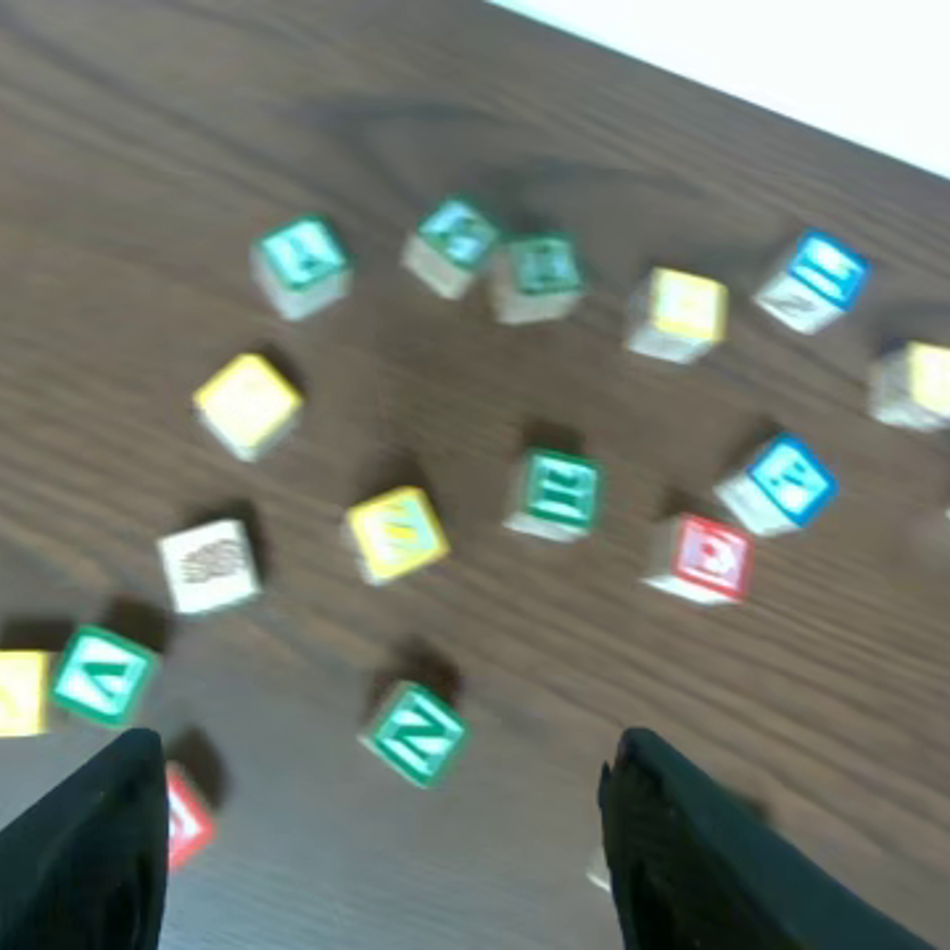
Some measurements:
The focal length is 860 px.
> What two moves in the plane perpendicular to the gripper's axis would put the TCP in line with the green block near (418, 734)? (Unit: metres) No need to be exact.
right by 0.01, then down by 0.16
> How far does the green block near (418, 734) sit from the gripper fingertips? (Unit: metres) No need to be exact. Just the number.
0.24
